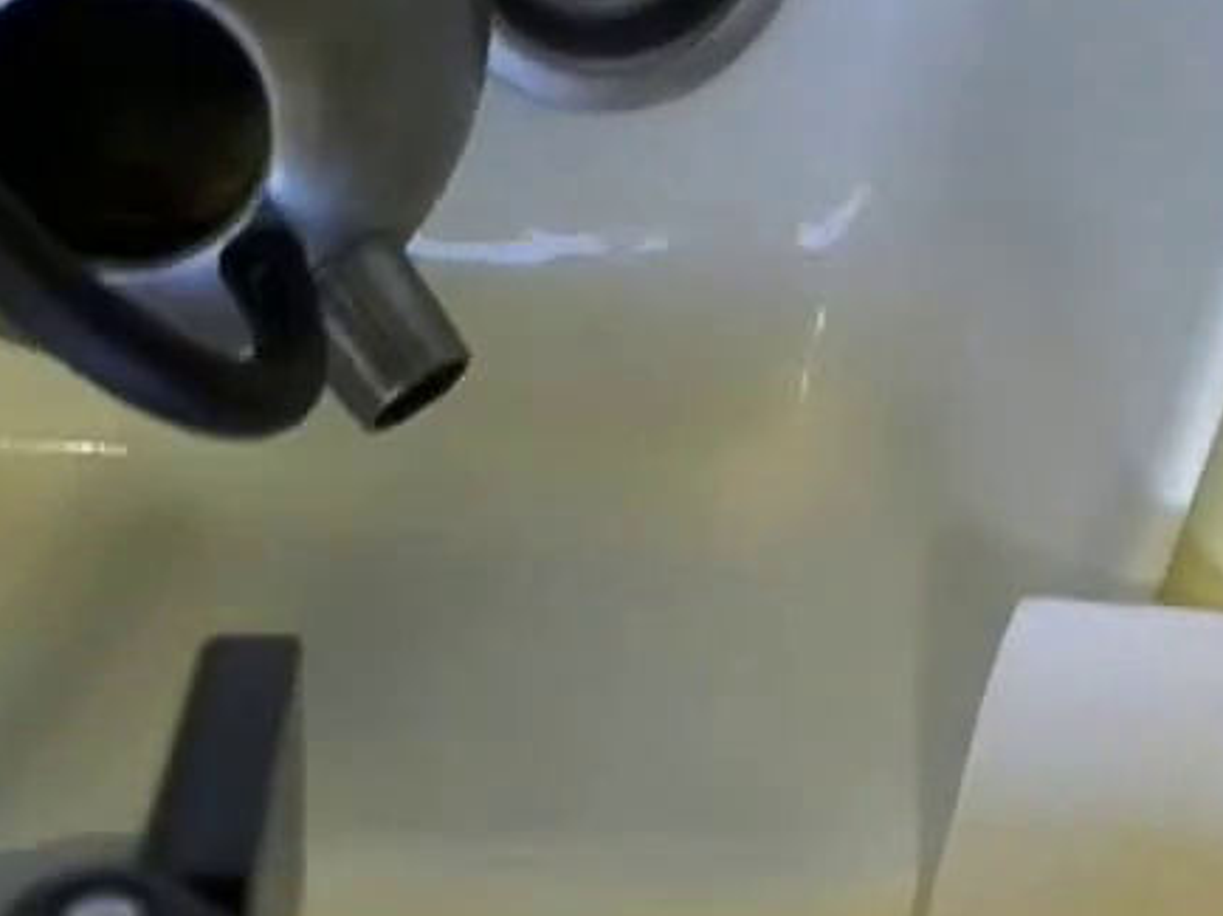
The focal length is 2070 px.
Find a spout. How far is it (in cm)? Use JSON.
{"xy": [398, 356], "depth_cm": 50.9}
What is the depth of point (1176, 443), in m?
0.519
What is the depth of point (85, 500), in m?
0.657
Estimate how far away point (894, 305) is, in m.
0.644
